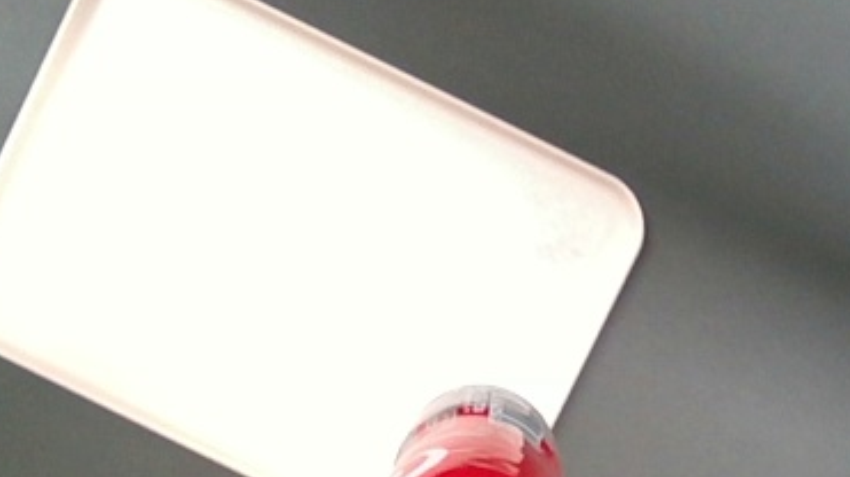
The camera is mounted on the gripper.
need width of the cream-white rectangular tray
A) 0.094 m B) 0.159 m C) 0.269 m D) 0.454 m
Answer: C)
Tell me how long the cream-white rectangular tray is, end to end.
A) 0.382 m B) 0.834 m
Answer: A)
